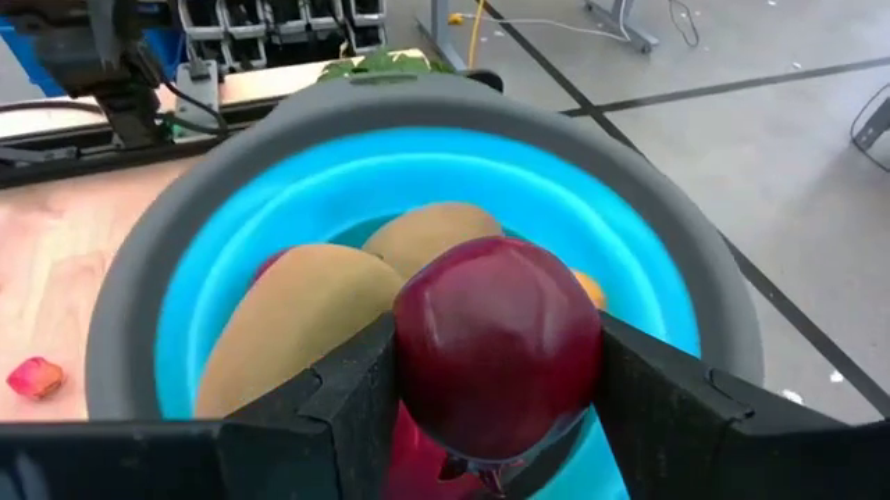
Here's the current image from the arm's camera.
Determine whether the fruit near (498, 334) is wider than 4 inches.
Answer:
No.
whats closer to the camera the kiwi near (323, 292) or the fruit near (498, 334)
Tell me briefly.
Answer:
Should be the fruit.
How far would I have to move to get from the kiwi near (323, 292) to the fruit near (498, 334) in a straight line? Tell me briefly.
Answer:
The distance is about 2.1 inches.
